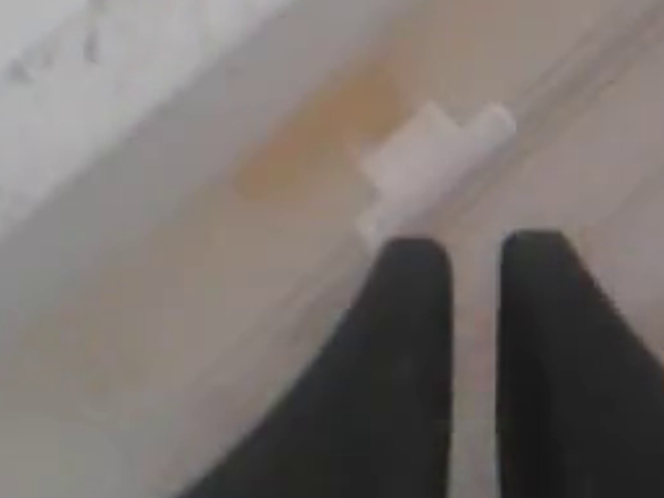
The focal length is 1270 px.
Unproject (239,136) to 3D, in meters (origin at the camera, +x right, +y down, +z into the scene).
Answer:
(-0.012, -0.015, 0.168)

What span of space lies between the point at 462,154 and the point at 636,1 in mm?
43

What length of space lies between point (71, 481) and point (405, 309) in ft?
0.483

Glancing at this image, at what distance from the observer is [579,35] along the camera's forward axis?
0.746 feet

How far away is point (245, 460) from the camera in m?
0.081

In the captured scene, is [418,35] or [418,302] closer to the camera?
[418,302]

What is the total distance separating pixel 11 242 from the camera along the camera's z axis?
15.8cm

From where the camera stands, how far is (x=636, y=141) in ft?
0.886

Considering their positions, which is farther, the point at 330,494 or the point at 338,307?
the point at 338,307

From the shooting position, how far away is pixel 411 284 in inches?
4.30

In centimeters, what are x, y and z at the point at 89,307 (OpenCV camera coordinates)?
(-3.7, 0.8, 20.6)

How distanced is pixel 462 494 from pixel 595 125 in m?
0.144

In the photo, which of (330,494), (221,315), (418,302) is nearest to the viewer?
(330,494)

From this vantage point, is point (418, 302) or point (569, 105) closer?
point (418, 302)

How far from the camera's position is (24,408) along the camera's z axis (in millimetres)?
215

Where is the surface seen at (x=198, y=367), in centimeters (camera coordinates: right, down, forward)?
(-2.3, 2.0, 23.5)

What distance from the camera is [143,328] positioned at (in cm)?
21.9

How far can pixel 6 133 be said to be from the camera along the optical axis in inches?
6.40

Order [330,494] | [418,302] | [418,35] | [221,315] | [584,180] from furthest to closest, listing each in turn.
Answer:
[584,180] → [221,315] → [418,35] → [418,302] → [330,494]

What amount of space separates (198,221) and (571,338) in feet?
0.381

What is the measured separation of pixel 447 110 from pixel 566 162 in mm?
47

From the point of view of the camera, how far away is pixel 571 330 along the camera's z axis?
0.321 feet

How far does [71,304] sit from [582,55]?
10.0 centimetres
